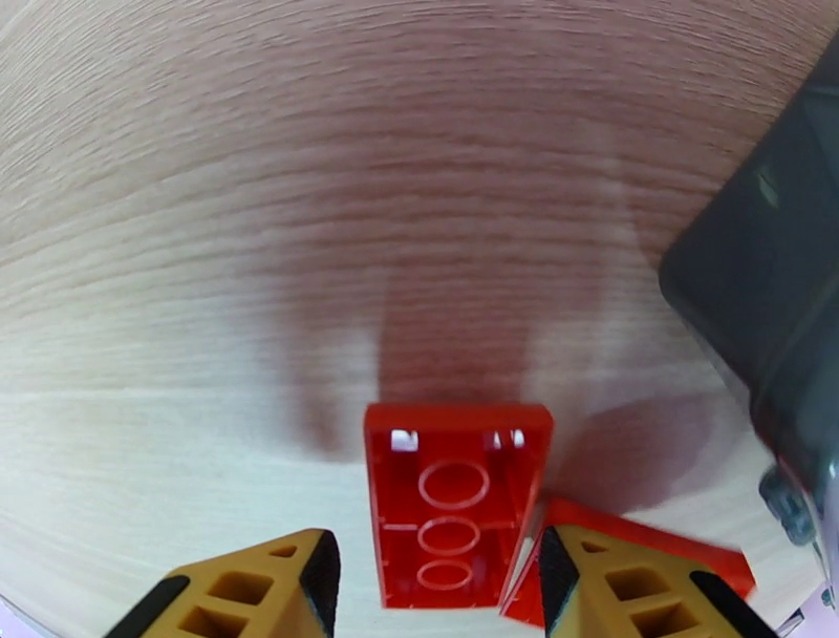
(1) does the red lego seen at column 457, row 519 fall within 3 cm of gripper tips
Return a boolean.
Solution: true
